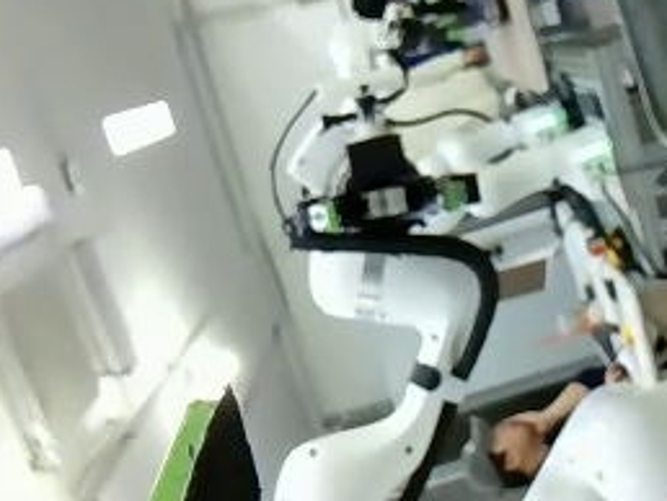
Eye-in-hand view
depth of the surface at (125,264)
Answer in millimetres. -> It's 4047 mm away.
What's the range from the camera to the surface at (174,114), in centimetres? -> Close to 523.6 cm.
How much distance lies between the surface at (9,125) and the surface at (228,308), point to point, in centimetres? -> approx 215.1 cm
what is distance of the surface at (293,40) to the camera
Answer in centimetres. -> I'd estimate 573.7 cm.
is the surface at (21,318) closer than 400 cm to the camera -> yes
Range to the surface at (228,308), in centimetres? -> Depth: 522.8 cm.
